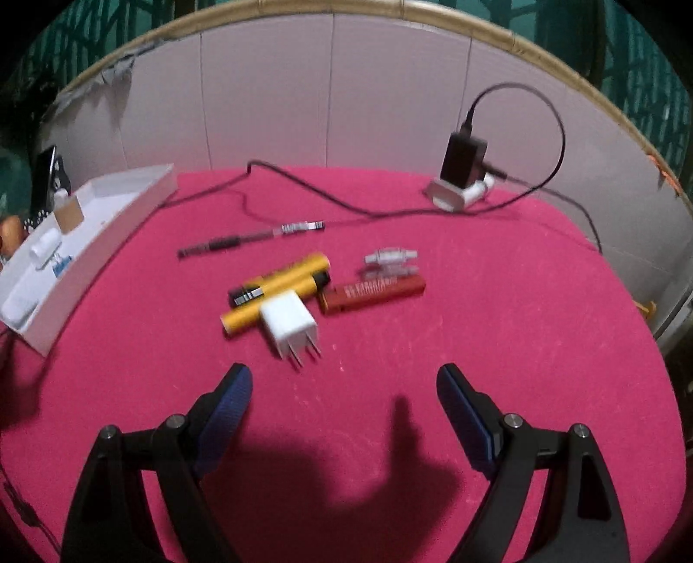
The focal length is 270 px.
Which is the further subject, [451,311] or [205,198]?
[205,198]

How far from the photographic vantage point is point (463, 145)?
25.2cm

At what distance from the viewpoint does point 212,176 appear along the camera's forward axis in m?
0.358

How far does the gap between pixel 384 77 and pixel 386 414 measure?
395 mm

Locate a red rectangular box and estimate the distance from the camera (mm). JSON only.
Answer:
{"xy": [373, 295], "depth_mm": 189}

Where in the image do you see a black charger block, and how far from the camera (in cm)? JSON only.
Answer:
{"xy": [462, 159], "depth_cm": 26.4}

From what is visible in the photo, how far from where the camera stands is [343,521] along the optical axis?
3.85 inches

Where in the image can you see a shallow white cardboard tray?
(117,225)

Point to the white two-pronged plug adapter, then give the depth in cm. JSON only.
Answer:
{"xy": [288, 325], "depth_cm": 15.0}

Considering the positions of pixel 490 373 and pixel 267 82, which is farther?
pixel 267 82

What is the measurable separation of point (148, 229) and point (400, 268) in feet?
0.969

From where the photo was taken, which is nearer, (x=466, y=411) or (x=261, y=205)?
(x=466, y=411)

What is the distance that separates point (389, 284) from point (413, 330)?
3.9 centimetres

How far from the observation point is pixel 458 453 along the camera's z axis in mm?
123

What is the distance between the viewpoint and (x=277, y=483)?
11.0cm

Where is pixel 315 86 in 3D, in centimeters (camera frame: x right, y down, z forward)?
(-4.0, -28.9, 29.2)

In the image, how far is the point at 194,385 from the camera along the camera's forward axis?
143 millimetres

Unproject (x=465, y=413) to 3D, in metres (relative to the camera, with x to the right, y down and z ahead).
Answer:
(0.043, 0.043, 0.081)

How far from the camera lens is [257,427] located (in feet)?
0.430

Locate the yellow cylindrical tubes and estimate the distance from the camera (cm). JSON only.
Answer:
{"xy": [277, 290], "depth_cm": 18.0}

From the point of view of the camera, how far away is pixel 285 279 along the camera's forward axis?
18.9 cm

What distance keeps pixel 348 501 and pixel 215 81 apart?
49.2cm

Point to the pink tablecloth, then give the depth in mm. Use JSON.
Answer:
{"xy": [498, 328], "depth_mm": 185}
